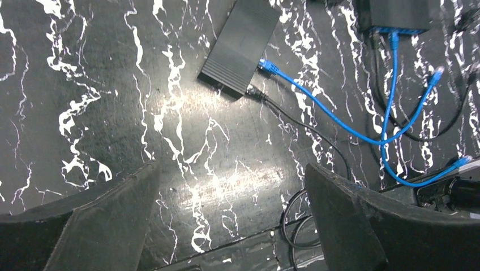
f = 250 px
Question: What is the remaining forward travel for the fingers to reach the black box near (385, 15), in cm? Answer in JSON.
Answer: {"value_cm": 34.8}

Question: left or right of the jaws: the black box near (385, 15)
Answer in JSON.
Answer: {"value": "right"}

